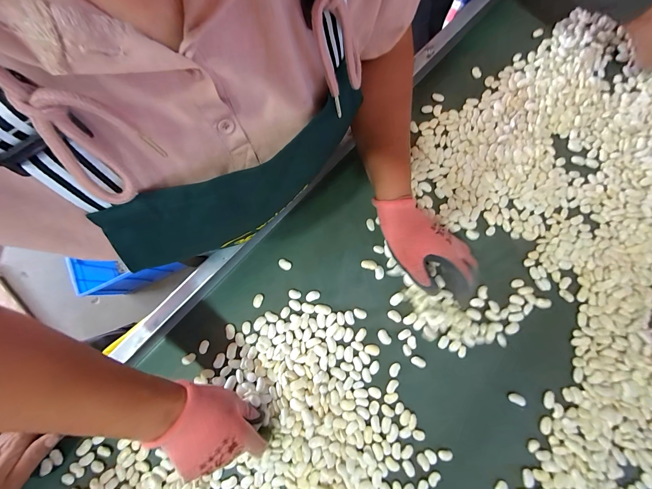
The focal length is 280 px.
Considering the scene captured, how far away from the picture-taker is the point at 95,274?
3.592 feet

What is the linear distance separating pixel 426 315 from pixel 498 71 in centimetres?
45.4

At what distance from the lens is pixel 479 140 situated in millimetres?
469

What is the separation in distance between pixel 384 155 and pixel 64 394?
0.41 metres

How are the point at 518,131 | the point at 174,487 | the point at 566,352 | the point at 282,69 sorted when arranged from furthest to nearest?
1. the point at 518,131
2. the point at 566,352
3. the point at 174,487
4. the point at 282,69

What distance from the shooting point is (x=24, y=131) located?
0.13 m

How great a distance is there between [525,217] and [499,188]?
62mm

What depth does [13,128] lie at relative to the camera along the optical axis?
5.12 inches

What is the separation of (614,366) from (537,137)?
367mm

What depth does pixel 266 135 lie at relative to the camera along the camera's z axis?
21.4 cm

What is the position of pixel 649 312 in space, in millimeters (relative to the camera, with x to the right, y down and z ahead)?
(496, 104, 426)

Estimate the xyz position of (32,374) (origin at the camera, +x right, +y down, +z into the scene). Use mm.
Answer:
(-253, 112, 240)

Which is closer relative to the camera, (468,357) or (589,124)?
(468,357)

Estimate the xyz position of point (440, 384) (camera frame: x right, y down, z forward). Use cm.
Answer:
(16.8, 20.6, 40.9)

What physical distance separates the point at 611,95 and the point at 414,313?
1.700 ft

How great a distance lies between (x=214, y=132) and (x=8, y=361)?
0.26 metres

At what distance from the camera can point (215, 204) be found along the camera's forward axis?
21.3cm

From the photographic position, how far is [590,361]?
41.2 centimetres

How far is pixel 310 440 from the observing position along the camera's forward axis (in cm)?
38.6

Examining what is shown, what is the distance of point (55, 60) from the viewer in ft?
0.37

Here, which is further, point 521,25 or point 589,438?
point 521,25

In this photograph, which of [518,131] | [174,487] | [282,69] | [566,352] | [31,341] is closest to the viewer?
[282,69]

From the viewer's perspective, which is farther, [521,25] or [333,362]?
[521,25]
